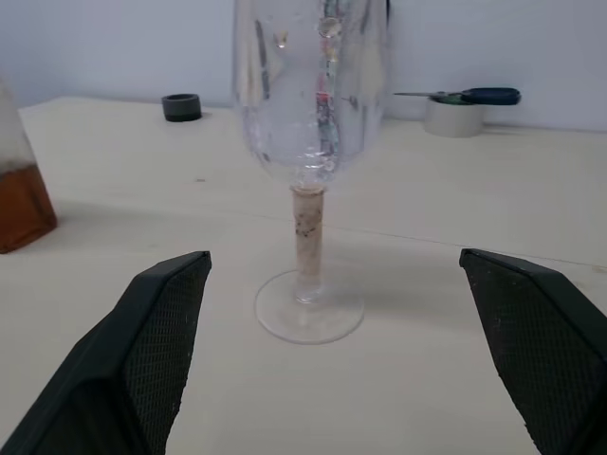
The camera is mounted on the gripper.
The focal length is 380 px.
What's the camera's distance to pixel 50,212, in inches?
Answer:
12.1
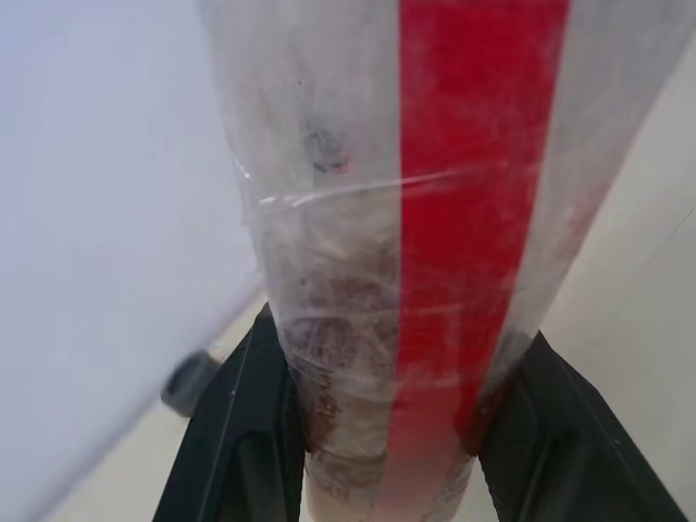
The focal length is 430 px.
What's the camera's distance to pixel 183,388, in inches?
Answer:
15.8
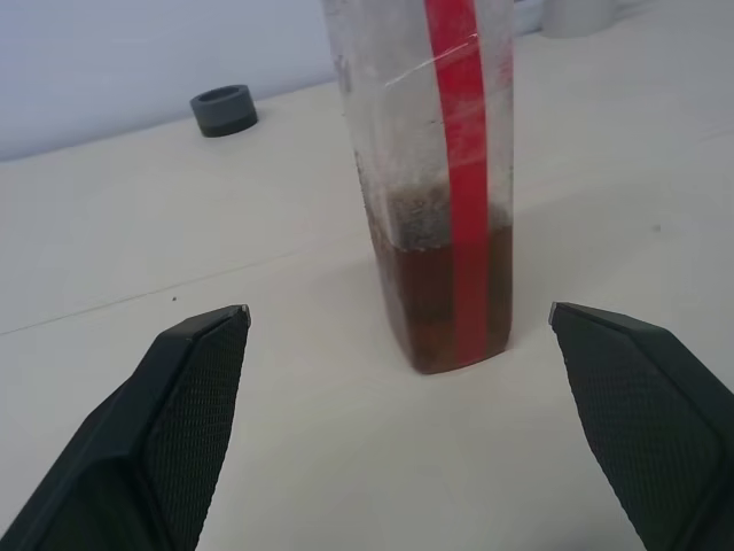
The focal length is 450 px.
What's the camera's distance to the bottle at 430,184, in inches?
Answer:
5.2
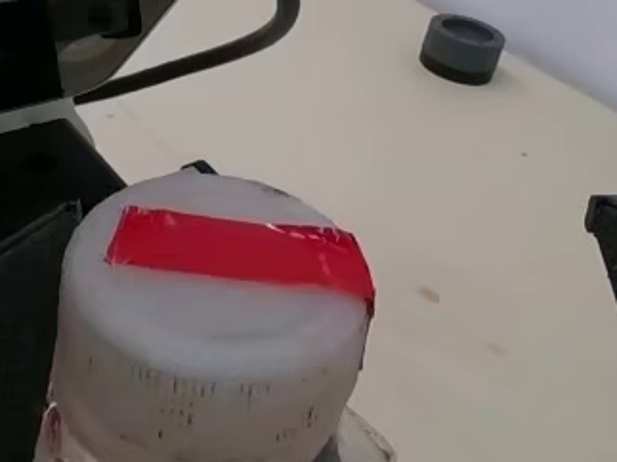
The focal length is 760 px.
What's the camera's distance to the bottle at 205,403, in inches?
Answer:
3.4
